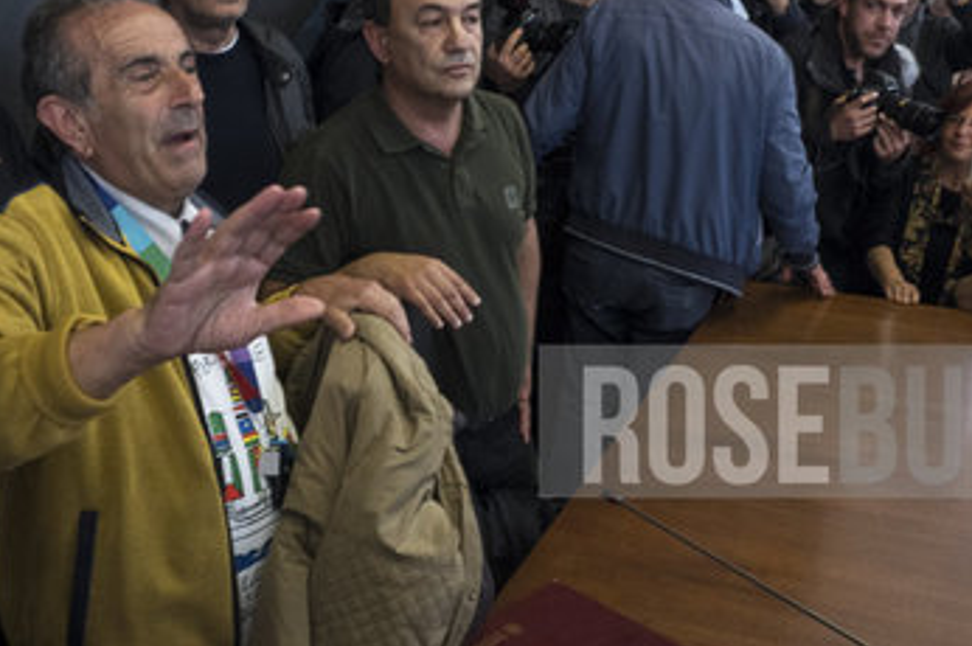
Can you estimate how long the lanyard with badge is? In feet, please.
1.9 feet

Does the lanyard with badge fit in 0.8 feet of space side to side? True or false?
true

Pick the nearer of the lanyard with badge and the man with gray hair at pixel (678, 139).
the lanyard with badge

